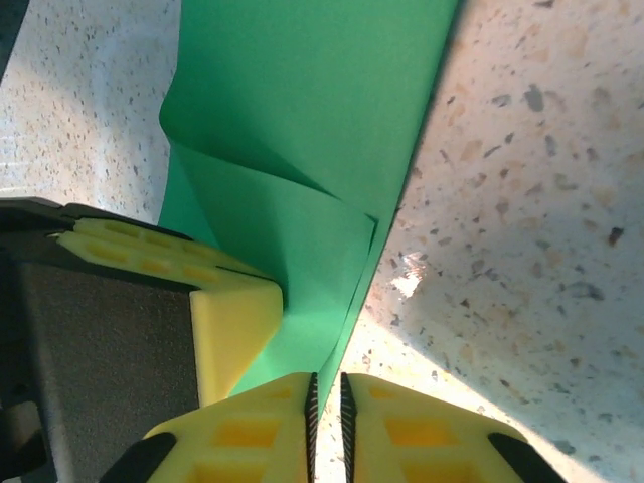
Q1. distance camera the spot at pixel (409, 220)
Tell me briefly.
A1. Estimated at 9.7 cm.

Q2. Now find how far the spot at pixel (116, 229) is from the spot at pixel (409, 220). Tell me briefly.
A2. Looks like 8.8 cm.

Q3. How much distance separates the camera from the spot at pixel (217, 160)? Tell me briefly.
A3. Maybe 13.1 cm.

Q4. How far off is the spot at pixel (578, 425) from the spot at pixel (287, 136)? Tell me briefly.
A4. About 10.0 cm, straight-line.

